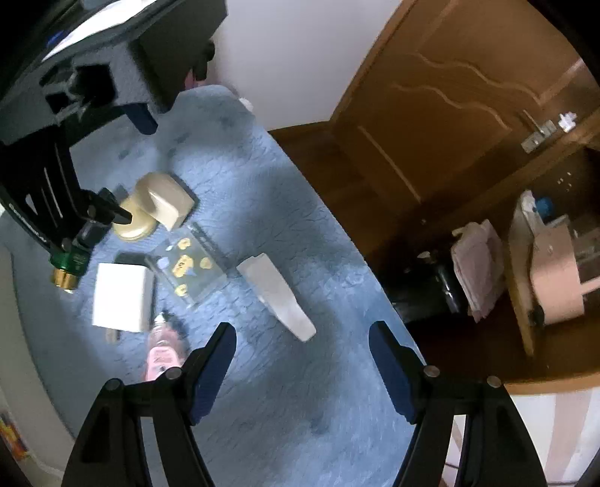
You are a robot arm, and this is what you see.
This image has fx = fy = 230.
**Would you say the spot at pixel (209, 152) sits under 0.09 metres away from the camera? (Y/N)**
N

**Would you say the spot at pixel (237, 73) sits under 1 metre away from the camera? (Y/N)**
Y

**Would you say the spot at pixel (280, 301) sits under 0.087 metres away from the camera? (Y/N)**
N

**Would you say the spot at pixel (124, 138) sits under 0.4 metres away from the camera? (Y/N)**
Y

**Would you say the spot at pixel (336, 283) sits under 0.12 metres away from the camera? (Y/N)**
N

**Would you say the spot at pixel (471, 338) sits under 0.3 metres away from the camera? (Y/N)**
N

